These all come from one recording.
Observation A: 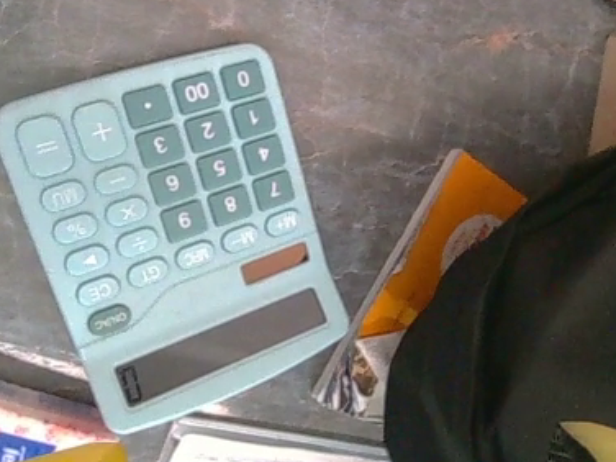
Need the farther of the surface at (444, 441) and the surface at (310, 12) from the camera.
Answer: the surface at (310, 12)
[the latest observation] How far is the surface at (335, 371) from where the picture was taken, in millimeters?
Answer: 360 mm
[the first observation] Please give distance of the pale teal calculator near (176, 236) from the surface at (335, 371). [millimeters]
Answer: 130 mm
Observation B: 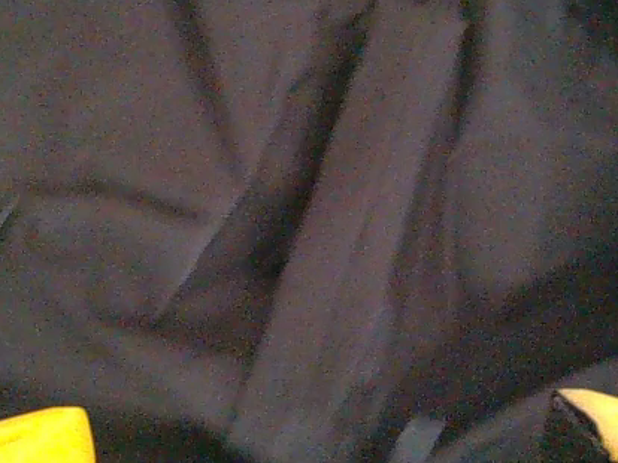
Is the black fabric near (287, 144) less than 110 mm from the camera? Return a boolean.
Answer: false
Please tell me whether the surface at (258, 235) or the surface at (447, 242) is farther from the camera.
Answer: the surface at (447, 242)
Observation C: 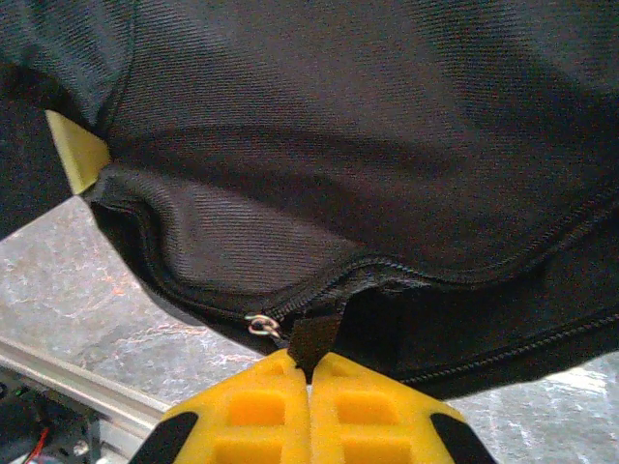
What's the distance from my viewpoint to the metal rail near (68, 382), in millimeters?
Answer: 381 mm
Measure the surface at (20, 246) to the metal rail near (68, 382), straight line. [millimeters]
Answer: 148 mm
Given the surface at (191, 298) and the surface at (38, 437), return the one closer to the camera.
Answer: the surface at (191, 298)
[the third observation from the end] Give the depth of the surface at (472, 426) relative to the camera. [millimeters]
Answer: 240 mm
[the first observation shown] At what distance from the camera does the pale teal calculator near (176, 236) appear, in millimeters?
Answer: 283 mm
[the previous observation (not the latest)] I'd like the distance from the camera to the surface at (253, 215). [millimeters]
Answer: 234 mm
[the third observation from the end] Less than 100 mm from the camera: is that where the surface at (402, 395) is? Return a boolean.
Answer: false
